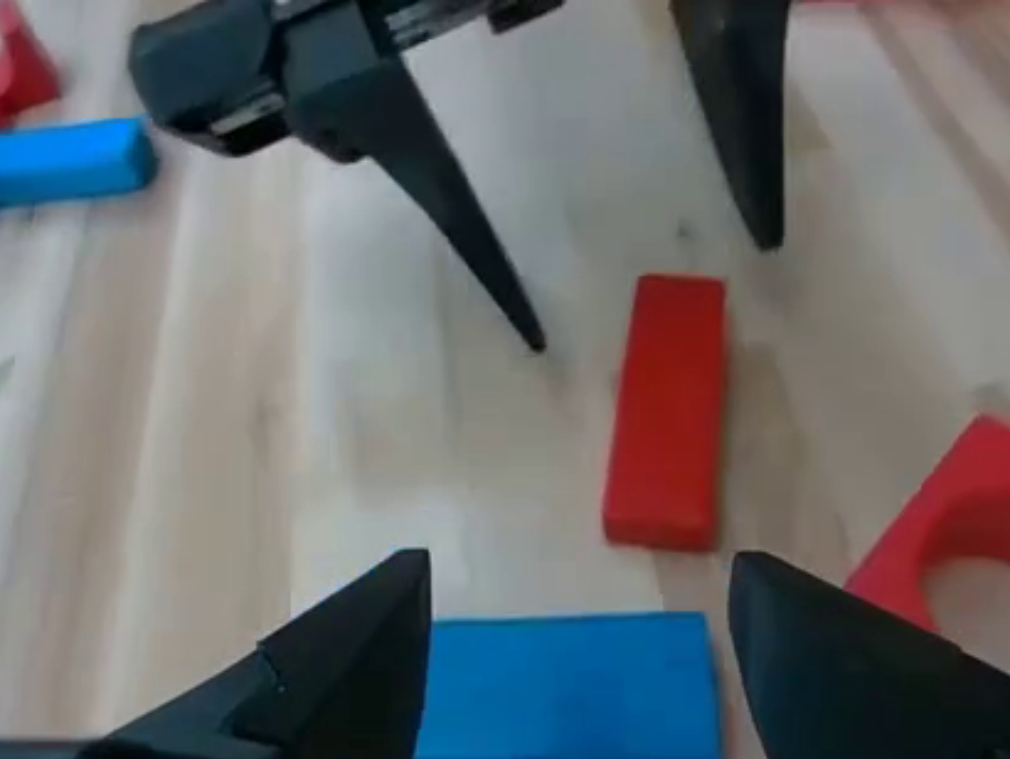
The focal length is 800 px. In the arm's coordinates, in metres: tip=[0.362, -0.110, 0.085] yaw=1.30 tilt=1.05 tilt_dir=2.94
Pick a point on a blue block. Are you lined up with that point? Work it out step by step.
Blue block: at (557, 691)
Spot straight below the gripper: (605, 738)
Gap right in the image ≈ -0.009 m
Gap up in the image ≈ 0.010 m
Image right, in the arm's axes = (cos(yaw), sin(yaw)) = (cos(1.30), sin(1.30)) = (0.267, 0.964)
Image up, in the arm's axes = (-sin(yaw), cos(yaw)) = (-0.964, 0.267)
Move = gap right × image right + gap up × image up = -0.009 × (0.267, 0.964) + 0.010 × (-0.964, 0.267) = (-0.012, -0.006) m
Goal = tip + move = (0.362, -0.110) + (-0.012, -0.006) = (0.350, -0.116) m
Length of the move = √((-0.012)² + (-0.006)²) = 0.013 m
Lined up (within 0.02 m)? 0.013 < 0.02, so yes
